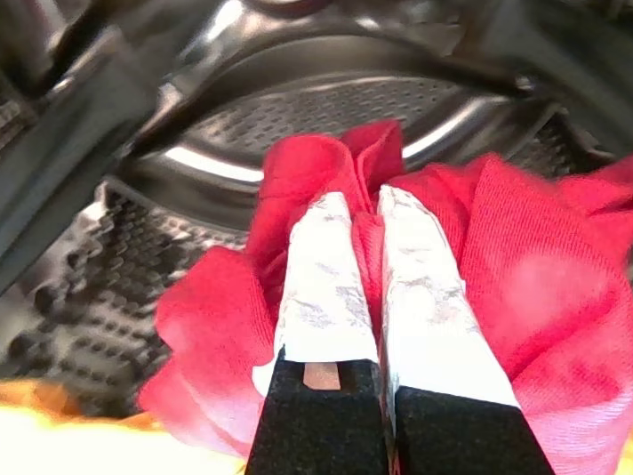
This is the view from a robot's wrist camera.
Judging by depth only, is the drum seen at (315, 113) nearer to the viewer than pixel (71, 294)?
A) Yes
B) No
B)
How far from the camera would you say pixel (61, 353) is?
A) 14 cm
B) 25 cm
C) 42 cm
C)
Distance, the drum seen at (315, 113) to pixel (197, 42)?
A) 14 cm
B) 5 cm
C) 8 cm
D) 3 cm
A)
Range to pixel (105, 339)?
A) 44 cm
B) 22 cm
A)
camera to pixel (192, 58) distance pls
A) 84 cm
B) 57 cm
B)
